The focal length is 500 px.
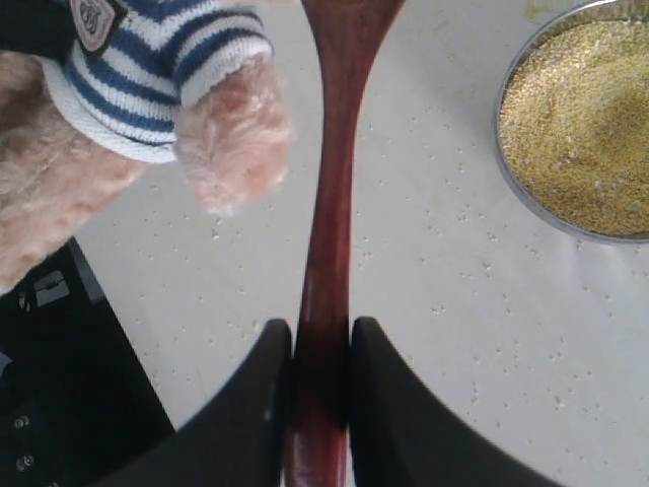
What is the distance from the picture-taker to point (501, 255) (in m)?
0.337

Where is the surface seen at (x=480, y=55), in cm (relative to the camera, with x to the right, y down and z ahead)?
(11.2, -11.8, 35.7)

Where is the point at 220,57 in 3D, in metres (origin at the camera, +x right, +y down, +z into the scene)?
(-0.037, -0.060, 0.182)

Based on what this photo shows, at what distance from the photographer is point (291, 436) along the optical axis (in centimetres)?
10.0

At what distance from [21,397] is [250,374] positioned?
36.5 centimetres

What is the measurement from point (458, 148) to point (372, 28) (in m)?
0.245

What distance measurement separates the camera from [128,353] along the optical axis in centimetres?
38.4

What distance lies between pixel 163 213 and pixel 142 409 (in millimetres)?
147

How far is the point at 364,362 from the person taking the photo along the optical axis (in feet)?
0.313

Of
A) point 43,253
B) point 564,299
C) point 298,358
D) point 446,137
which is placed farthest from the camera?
point 446,137

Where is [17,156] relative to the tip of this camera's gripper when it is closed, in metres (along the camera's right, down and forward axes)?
(-0.129, -0.060, 0.094)

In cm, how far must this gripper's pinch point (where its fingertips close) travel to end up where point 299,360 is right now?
1.8

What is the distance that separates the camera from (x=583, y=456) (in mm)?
311

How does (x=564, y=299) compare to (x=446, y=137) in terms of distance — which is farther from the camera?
(x=446, y=137)

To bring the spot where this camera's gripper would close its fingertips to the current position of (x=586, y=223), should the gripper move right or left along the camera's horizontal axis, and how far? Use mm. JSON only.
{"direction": "right", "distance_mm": 153}

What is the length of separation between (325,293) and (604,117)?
0.269 metres

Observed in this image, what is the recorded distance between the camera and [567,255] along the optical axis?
0.328 m

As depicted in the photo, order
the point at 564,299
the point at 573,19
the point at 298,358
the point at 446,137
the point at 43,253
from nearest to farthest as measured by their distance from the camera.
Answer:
the point at 298,358, the point at 43,253, the point at 573,19, the point at 564,299, the point at 446,137

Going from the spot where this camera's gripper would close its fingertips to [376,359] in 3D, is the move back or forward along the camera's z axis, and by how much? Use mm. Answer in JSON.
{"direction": "back", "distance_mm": 25}

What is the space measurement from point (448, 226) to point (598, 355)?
121 mm

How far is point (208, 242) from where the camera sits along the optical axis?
1.257 feet

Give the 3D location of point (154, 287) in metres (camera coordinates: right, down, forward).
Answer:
(-0.130, 0.051, 0.388)

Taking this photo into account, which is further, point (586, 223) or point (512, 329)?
point (512, 329)

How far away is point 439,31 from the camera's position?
0.366m

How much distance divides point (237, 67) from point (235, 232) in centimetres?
21.0

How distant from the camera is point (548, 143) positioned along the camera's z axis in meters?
0.298

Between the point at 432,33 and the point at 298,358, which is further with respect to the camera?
the point at 432,33
